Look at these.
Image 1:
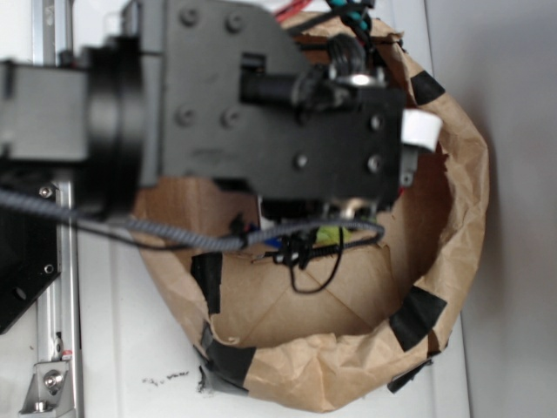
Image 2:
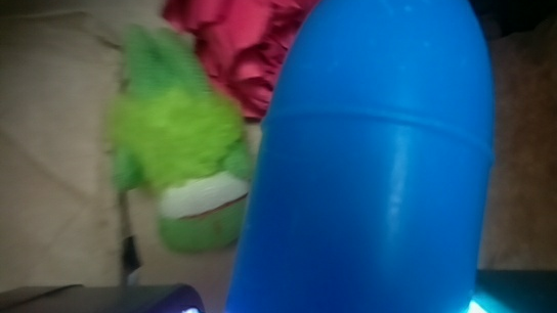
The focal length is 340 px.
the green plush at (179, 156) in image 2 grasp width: 0.046m
